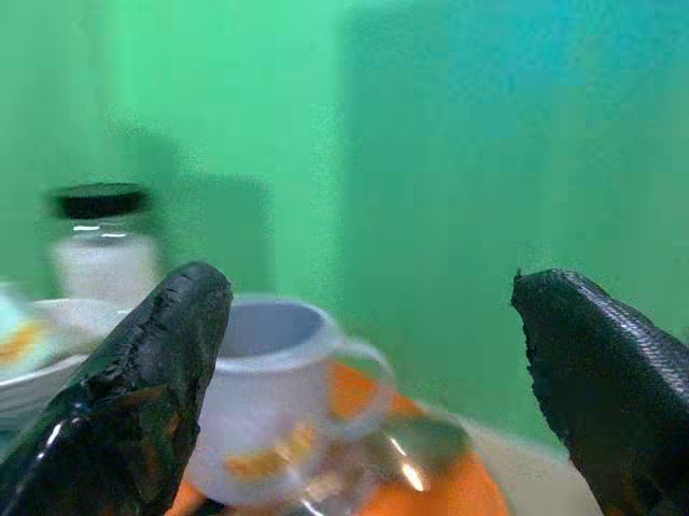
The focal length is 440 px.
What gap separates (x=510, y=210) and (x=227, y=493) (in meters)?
0.227

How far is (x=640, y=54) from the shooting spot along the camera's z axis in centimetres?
22.7

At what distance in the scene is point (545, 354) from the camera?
87mm

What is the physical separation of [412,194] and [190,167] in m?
0.247

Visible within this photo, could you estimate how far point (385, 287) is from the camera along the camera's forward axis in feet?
1.134

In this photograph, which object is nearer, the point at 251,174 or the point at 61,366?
the point at 61,366

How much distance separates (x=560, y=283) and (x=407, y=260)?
0.802 feet

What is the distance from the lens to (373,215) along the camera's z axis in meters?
0.339

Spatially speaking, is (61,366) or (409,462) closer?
(409,462)

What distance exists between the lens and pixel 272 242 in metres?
0.404

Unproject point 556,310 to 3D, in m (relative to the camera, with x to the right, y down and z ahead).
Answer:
(0.041, 0.011, 0.084)

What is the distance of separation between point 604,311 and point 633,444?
2.1 cm

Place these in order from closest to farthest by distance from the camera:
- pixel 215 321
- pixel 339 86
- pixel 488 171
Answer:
pixel 215 321 < pixel 488 171 < pixel 339 86

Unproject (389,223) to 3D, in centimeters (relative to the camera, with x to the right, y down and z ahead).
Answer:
(3.5, -2.3, 33.2)

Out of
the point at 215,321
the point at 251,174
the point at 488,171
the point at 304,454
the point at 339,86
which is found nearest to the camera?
the point at 215,321

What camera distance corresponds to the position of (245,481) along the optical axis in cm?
19.6

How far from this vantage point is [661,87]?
8.86 inches

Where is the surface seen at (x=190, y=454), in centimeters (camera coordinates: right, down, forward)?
(-2.6, 3.4, 7.4)

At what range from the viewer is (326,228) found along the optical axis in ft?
1.202

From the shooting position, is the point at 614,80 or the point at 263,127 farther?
the point at 263,127

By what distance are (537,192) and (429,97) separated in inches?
3.79

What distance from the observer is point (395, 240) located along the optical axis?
0.332m

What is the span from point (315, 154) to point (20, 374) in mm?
270
